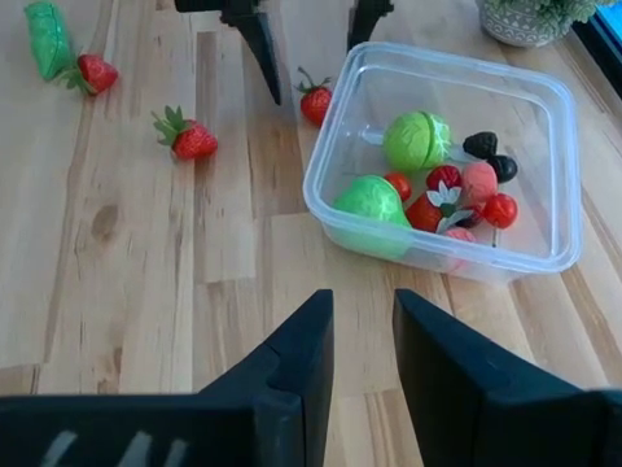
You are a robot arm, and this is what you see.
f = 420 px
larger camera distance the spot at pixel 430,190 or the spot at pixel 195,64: The spot at pixel 195,64.
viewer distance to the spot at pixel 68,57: 15 inches.
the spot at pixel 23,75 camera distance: 15 inches.
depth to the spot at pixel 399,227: 10 inches.
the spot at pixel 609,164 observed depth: 14 inches.
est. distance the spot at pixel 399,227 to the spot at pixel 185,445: 9 inches.
